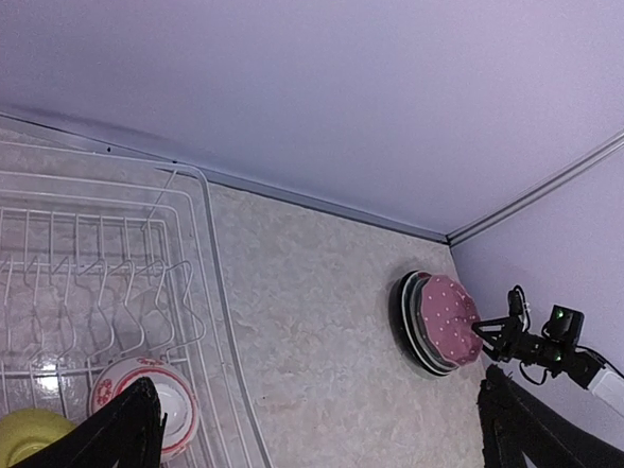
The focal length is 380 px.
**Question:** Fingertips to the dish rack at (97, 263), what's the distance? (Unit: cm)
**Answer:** 37.5

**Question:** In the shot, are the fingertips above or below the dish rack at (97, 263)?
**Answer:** below

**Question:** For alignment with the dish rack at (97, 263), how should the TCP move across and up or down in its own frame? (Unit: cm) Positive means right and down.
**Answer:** (-24.6, 12.9)

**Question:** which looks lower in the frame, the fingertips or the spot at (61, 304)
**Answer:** the fingertips

